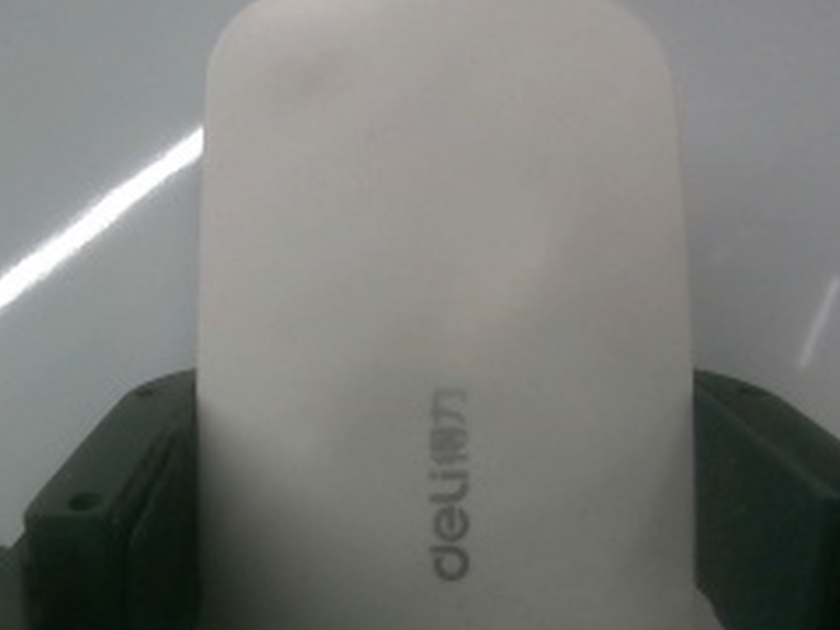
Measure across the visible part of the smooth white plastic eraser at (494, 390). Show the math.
True size ≈ 6.0 cm
Endpoints: (201, 390), (687, 390)
Apparent size = 687 - 201 = 486 px
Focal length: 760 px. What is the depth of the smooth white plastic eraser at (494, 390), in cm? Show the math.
Depth = focal length × true size / apparent size = 760 × 6.0 / 486 = 9.4 cm
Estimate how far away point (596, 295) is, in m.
0.094
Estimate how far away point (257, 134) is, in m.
0.094
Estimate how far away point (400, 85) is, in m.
0.095
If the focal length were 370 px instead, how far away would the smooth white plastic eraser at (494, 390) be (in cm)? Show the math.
Depth = focal length × true size / apparent size = 370 × 6.0 / 486 = 4.6 cm
